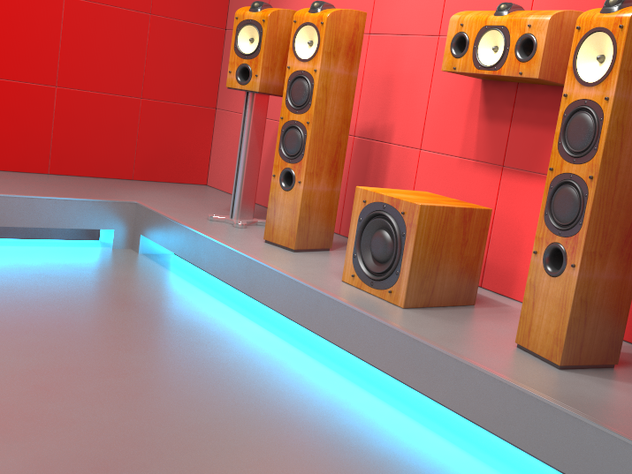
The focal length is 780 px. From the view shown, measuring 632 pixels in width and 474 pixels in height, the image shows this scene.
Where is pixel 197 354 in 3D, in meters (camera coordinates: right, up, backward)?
(-0.40, -0.39, -2.65)

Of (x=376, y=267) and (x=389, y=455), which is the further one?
(x=376, y=267)

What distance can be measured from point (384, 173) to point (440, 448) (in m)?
1.76

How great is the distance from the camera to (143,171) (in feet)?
16.1

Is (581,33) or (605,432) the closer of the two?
(605,432)

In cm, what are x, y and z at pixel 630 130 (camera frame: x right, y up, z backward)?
(86, 29, -210)

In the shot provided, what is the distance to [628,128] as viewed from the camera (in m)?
2.09

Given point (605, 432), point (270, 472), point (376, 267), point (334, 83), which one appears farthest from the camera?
point (334, 83)

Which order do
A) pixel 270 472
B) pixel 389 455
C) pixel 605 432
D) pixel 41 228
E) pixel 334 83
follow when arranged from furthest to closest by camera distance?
pixel 41 228, pixel 334 83, pixel 389 455, pixel 270 472, pixel 605 432

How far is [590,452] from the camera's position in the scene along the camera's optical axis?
1802mm

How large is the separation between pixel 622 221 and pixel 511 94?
103 centimetres

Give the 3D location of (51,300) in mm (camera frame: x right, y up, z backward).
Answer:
(-998, -241, -3034)

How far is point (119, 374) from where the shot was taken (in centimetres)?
238

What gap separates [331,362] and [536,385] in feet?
2.98

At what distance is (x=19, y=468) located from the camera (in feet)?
5.79

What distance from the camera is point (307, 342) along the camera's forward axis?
2.96 m

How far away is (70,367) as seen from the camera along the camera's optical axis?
94.0 inches

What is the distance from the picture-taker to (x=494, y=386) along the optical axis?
2052 millimetres

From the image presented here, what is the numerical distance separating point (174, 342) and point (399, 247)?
0.85 meters

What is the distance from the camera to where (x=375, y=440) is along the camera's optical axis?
215 centimetres

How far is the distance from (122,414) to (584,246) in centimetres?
133

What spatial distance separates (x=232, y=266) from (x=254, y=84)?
93 centimetres
